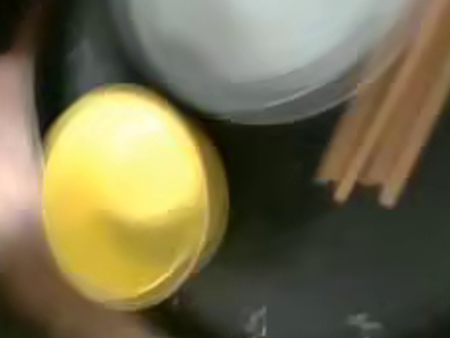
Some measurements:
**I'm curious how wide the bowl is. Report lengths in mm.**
about 117 millimetres

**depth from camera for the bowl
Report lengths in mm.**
about 420 millimetres

